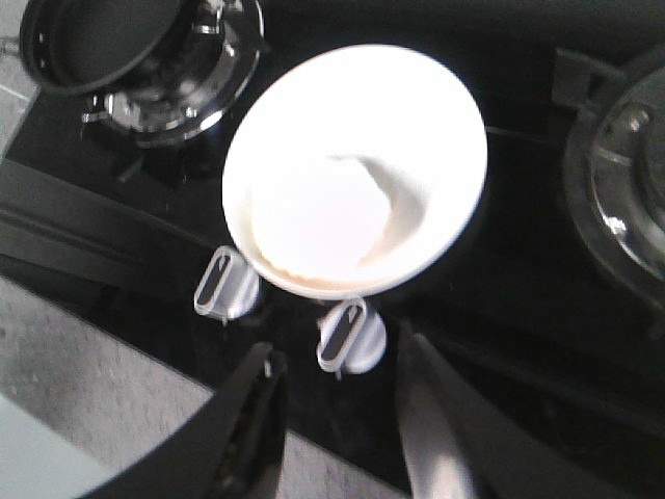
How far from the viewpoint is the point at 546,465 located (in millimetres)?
66

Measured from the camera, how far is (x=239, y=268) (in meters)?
0.339

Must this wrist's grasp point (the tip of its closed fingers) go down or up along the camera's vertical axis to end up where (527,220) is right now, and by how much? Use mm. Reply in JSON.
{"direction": "up", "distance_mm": 42}

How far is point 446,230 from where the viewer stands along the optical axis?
1.007ft

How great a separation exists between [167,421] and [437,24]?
342 millimetres

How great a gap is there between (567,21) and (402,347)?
317mm

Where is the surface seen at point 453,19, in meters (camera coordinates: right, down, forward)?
(0.089, -0.156, 0.369)

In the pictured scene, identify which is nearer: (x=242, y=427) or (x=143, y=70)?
(x=242, y=427)

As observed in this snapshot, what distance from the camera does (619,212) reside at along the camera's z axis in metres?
0.287

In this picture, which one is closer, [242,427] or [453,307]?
[242,427]

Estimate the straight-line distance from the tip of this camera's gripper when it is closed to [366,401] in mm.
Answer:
210

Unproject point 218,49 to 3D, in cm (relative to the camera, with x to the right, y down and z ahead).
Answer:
(-8.7, -14.8, 40.6)

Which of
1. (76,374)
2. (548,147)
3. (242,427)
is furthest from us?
(76,374)

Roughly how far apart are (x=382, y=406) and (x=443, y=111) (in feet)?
0.633

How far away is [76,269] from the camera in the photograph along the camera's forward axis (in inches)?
16.76

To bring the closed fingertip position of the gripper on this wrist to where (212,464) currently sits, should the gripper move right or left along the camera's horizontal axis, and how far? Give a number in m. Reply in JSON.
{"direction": "left", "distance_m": 0.019}

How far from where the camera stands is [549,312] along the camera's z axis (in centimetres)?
29.3

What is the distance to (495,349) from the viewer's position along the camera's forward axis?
0.297m

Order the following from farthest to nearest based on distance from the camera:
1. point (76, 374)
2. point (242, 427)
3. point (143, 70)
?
1. point (76, 374)
2. point (143, 70)
3. point (242, 427)

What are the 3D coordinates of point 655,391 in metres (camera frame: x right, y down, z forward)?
(0.168, 0.079, 0.266)

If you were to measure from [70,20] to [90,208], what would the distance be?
0.151 metres

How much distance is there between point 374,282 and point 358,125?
0.402 feet

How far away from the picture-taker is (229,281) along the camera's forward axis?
1.096 ft

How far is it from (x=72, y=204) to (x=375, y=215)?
0.275 metres

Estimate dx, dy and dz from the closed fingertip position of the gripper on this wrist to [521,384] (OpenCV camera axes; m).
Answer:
(0.104, 0.050, 0.171)

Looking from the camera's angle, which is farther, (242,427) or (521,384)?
(521,384)

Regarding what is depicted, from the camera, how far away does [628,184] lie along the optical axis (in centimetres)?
29.0
